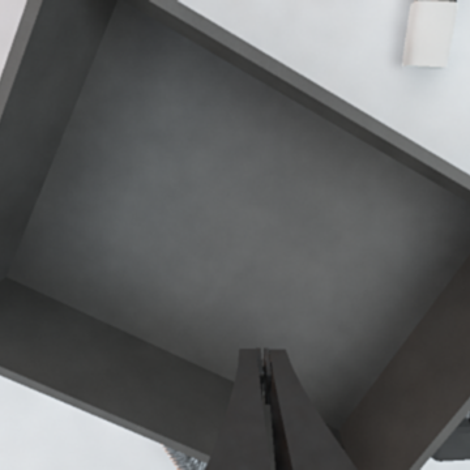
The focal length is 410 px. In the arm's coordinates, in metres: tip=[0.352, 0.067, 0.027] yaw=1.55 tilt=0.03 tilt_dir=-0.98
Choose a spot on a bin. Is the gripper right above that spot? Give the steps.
Bin: at (227, 242)
Going straight down, the gripper lands at: (255, 253)
Gap right in the image ~ -0.018 m
Gap up in the image ~ 0.007 m
Image right, in the arm's axes = (cos(yaw), sin(yaw)) = (cos(1.55), sin(1.55)) = (0.021, 1.000)
Image up, in the arm's axes = (-sin(yaw), cos(yaw)) = (-1.000, 0.021)
Move = gap right * image right + gap up * image up = -0.018 * (0.021, 1.000) + 0.007 * (-1.000, 0.021) = (-0.007, -0.018) m
Target = tip + move = (0.352, 0.067) + (-0.007, -0.018) = (0.345, 0.049) m
Distance to move = sqrt((-0.007)**2 + (-0.018)**2) = 0.019 m
Lined up (within 0.02 m)? 0.019 < 0.02, so yes
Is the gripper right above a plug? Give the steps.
Plug: at (464, 440)
Going straight down, the gripper lands at: (255, 253)
Gap right in the image ~ 0.147 m
Gap up in the image ~ -0.129 m
Image right, in the arm's axes = (cos(yaw), sin(yaw)) = (cos(1.55), sin(1.55)) = (0.021, 1.000)
Image up, in the arm's axes = (-sin(yaw), cos(yaw)) = (-1.000, 0.021)
Move = gap right * image right + gap up * image up = 0.147 * (0.021, 1.000) + (-0.129) * (-1.000, 0.021) = (0.132, 0.144) m
Target = tip + move = (0.352, 0.067) + (0.132, 0.144) = (0.484, 0.211) m
Distance to move = sqrt(0.132**2 + 0.144**2) = 0.195 m
Lined up (within 0.02 m)? 0.195 >= 0.02, so no
